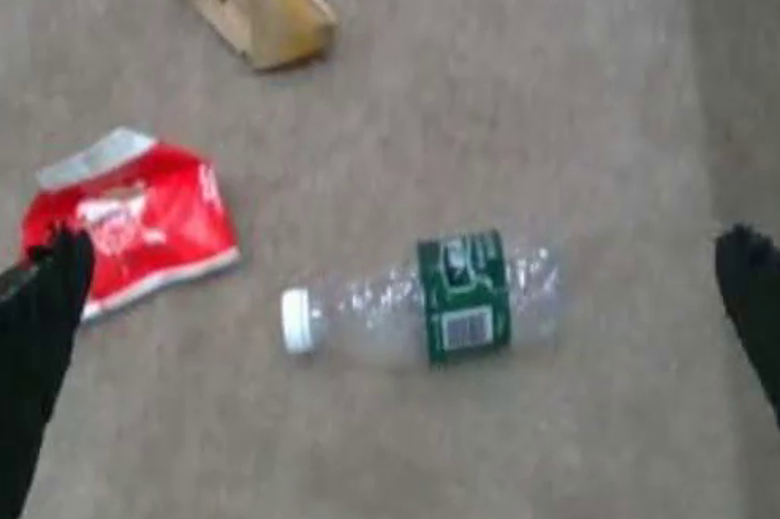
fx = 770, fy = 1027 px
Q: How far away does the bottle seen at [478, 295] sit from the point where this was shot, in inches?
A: 19 inches, roughly.
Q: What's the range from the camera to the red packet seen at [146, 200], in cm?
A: About 55 centimeters from the camera.
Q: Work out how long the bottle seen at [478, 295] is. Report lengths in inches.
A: Around 7 inches, longest side.
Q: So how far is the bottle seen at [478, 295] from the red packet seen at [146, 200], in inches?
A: Around 10 inches.
